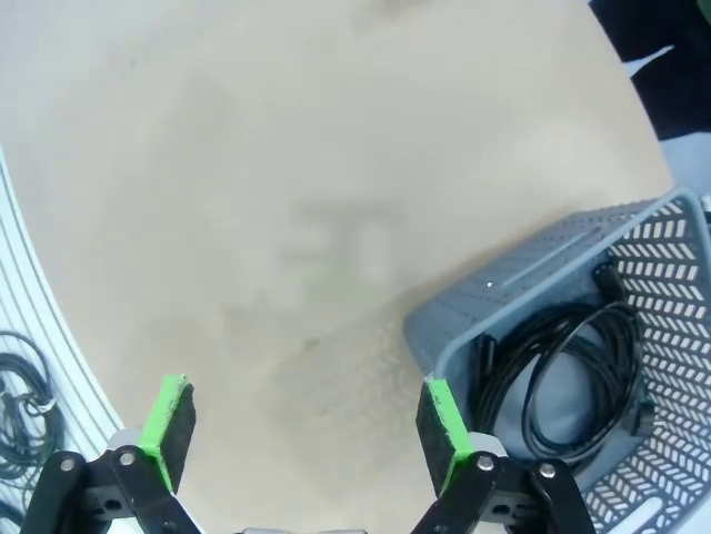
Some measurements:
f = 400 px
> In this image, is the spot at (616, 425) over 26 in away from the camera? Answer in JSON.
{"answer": false}
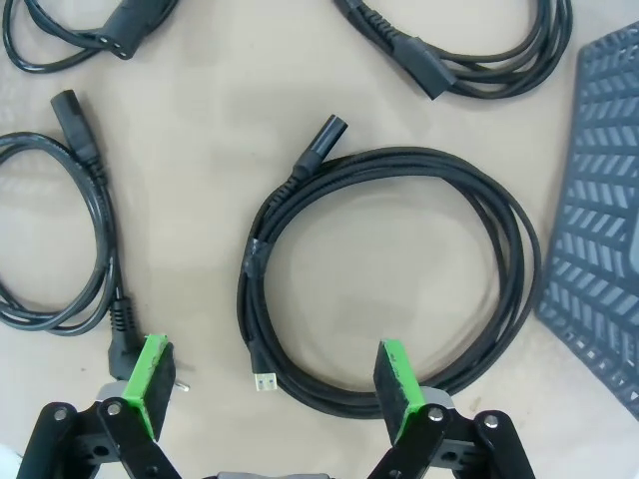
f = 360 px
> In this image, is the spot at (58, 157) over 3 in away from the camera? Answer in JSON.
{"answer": true}
